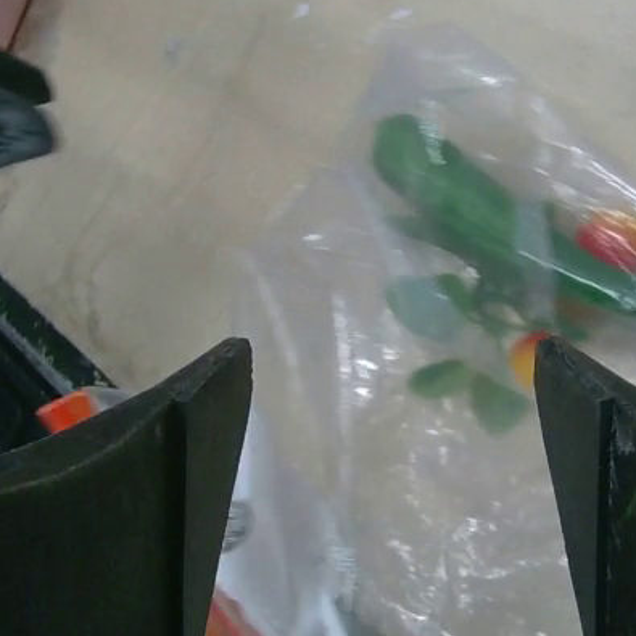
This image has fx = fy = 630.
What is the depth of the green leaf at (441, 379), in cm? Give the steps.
Actual span ≈ 2.8 cm
Opposite edges: (410, 387), (471, 372)
Apparent span = √((471 − 410)² + (387 − 372)²) = 63 px
Depth = focal length × actual span ÷ apparent span = 630 × 2.8 ÷ 63 = 28.0 cm
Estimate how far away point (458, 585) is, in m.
0.262
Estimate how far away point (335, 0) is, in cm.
29.4
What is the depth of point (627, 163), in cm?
23.5
